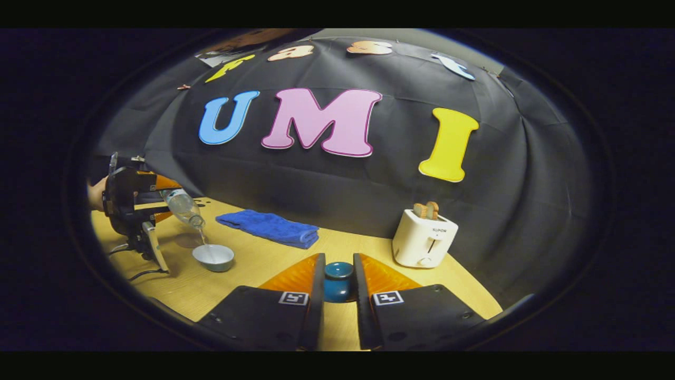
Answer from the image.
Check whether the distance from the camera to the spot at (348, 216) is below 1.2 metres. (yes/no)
Yes.

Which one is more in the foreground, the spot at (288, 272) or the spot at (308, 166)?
The spot at (288, 272).

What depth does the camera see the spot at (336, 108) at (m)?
~0.412 metres.

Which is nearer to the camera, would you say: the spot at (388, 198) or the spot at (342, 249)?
The spot at (342, 249).

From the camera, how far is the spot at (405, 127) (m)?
~0.403 metres.

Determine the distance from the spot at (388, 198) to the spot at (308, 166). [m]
~0.277 metres.

